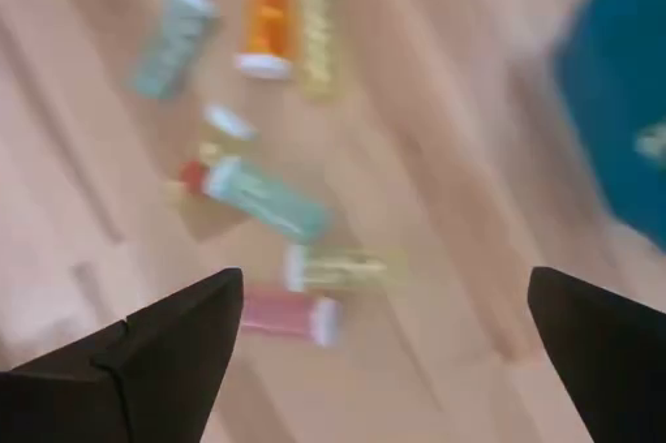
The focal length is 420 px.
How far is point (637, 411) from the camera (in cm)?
7.2
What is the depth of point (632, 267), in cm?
22.9
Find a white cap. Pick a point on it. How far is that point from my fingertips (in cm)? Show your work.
Where the fingertips would meet: pixel (387, 283), depth ≈ 10.9 cm
White cap: pixel (262, 65), depth ≈ 22.2 cm
Ahead = object depth - fingertip depth = 22.2 - 10.9 = 11.3 cm
Right of the fingertips ≈ -5.5 cm
Down from the fingertips ≈ -9.5 cm
Straight-line distance = sqrt(ahead^2 + right^2 + down^2) = sqrt(11.3^2 + (-5.5)^2 + (-9.5)^2) = 15.8 cm
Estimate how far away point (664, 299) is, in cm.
22.8
